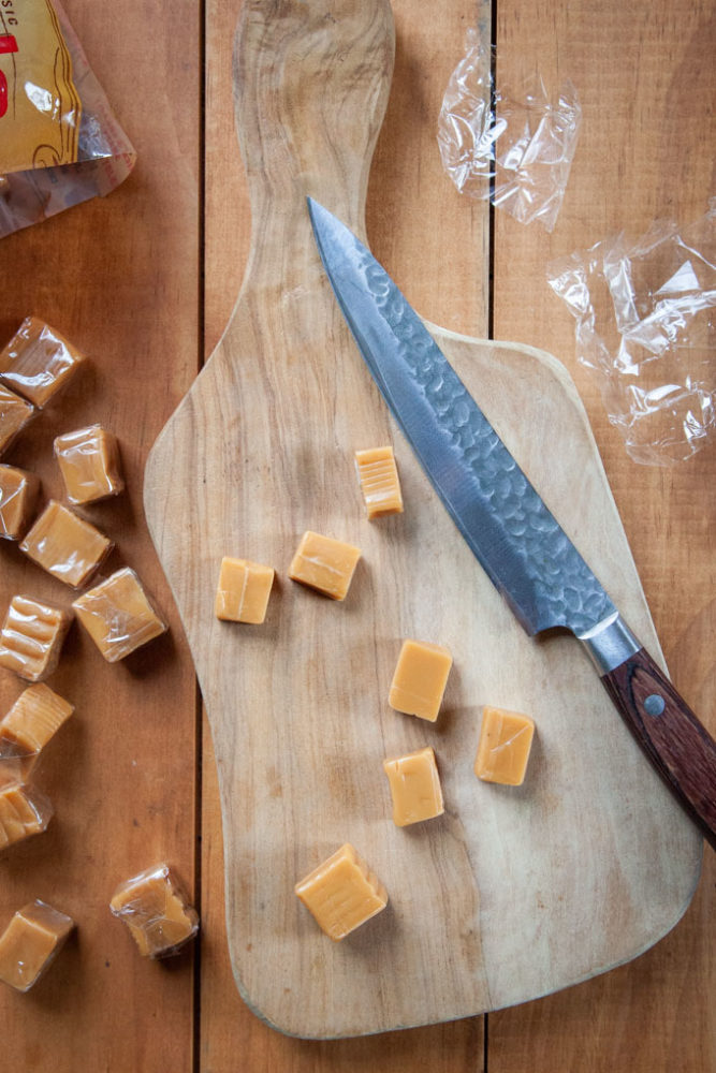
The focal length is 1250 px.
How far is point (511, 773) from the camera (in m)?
0.342
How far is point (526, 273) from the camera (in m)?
0.369
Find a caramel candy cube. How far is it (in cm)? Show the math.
Pixel: (341, 893)
Opposite edges: (329, 937), (354, 850)
Span in pixels = √((354 − 329)² + (937 − 850)²) = 91 px
Real span ≈ 2.5 cm
Distance from the camera = focal length × real span / span in pixels = 1250 × 2.5 / 91 = 34.3 cm
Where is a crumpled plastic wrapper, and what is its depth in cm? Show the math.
Pixel: (507, 140)
Opposite edges: (459, 62), (556, 219)
Span in pixels = √((556 − 459)² + (219 − 62)²) = 185 px
Real span ≈ 5.5 cm
Distance from the camera = focal length × real span / span in pixels = 1250 × 5.5 / 185 = 37.2 cm
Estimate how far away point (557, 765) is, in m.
0.349
